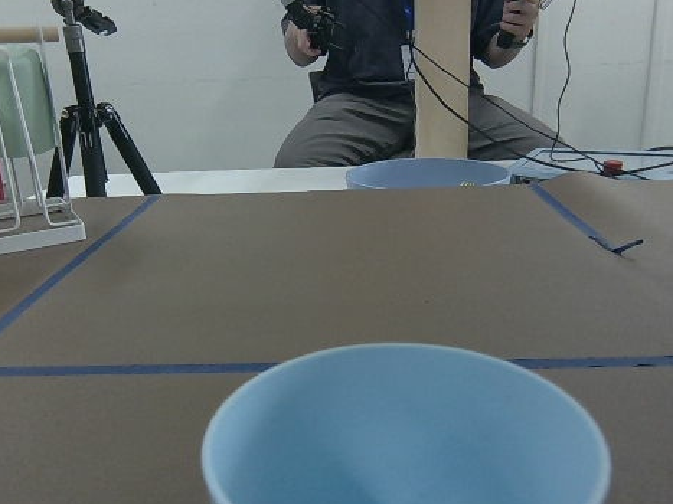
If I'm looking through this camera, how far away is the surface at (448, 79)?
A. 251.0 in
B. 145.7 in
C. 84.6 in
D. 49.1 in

D

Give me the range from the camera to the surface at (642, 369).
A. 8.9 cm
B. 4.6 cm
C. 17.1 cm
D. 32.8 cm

D

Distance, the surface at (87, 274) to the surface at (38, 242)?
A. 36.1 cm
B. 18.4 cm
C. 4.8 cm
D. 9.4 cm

D

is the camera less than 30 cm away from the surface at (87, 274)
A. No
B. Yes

A

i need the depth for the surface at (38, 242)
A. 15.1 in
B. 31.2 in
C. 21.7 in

C

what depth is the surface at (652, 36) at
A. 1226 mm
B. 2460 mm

B

